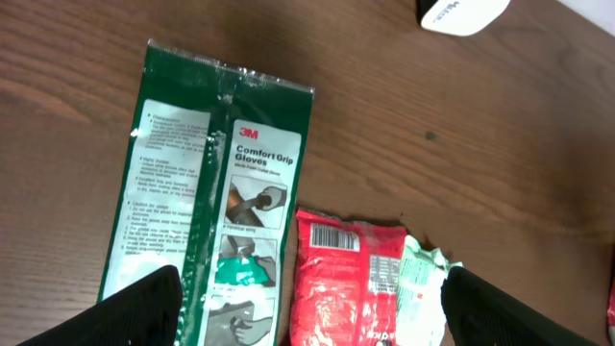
**Question:** Does the point at 553,286 lie farther from the camera than the point at 257,160? Answer yes or no.
**Answer:** yes

**Question:** Let me know the depth of the point at 149,253. (Unit: cm) A rough figure will do. Number only.
**Answer:** 23

**Question:** Estimate the extra distance from the camera to the point at 571,150 compared with the point at 305,210. (Unit: cm) A rough figure will do. Number only.
**Answer:** 17

